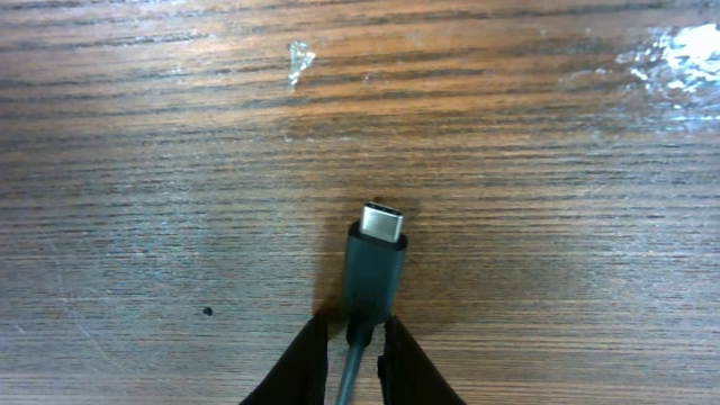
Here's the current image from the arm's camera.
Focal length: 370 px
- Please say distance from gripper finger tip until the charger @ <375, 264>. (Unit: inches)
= 1.0
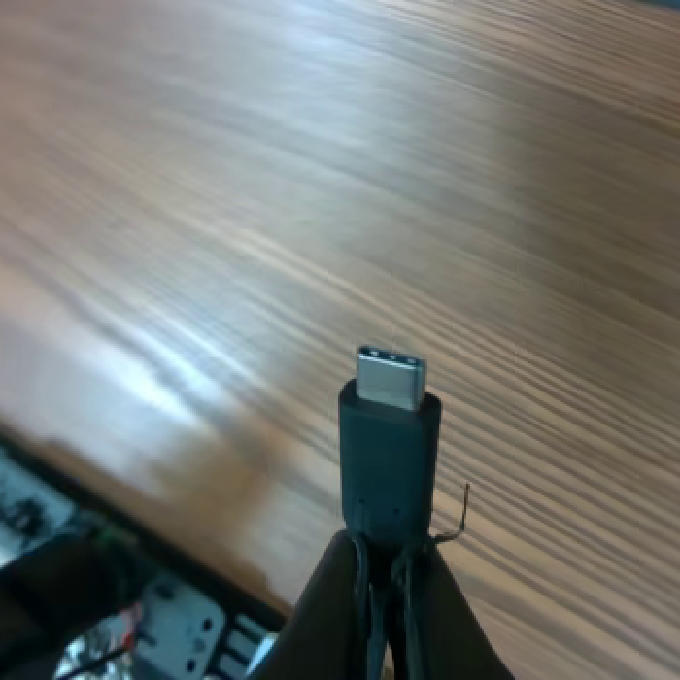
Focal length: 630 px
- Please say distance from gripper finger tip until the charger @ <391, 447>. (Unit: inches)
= 1.1
